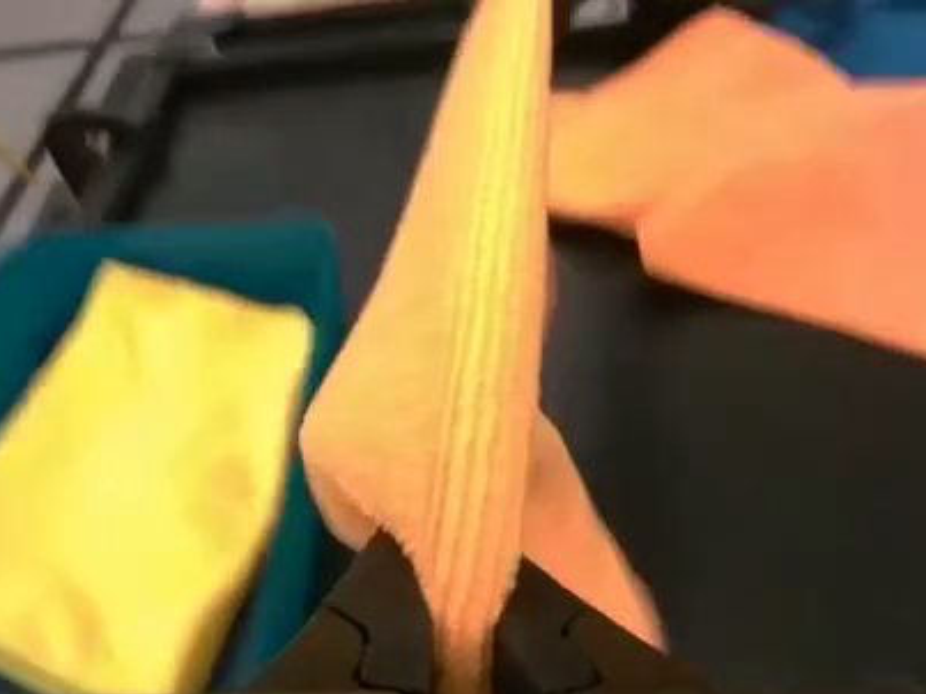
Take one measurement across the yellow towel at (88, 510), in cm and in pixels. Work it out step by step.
Physical size ≈ 19.6 cm
Endpoints: (16, 679), (187, 282)
Size in the image = √((187 - 16)² + (679 - 282)²) = 432 px
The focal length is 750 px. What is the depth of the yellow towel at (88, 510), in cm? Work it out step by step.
Distance from the camera = focal length × physical size / size in the image = 750 × 19.6 / 432 = 34.0 cm
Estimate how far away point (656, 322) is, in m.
0.36
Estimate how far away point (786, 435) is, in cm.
31.6
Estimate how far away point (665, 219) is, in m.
0.36
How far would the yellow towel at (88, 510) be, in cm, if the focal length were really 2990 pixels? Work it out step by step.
Distance from the camera = focal length × physical size / size in the image = 2990 × 19.6 / 432 = 135.7 cm
